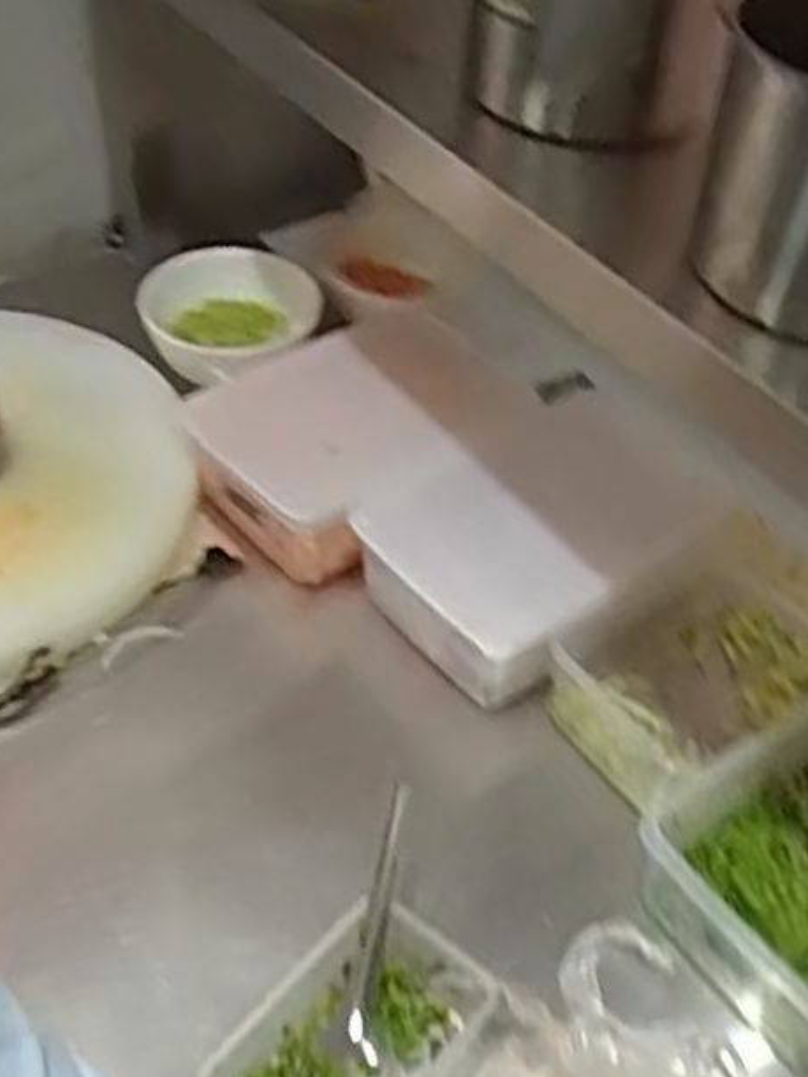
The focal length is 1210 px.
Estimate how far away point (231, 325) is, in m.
0.917
